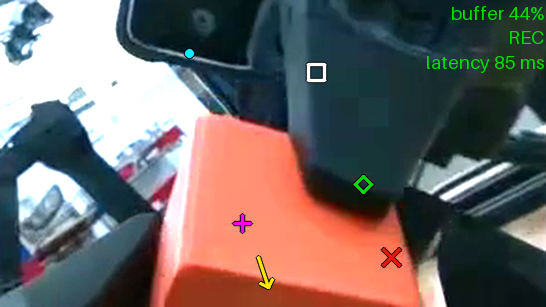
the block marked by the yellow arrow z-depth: 7.2 cm
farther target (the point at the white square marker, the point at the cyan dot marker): the point at the cyan dot marker
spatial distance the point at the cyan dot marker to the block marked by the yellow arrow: 12.6 cm
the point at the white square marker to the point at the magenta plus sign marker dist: 3.3 cm
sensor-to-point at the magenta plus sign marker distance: 7.7 cm
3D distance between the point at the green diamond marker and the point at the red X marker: 1.1 cm
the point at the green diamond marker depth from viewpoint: 8.5 cm
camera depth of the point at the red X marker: 8.3 cm
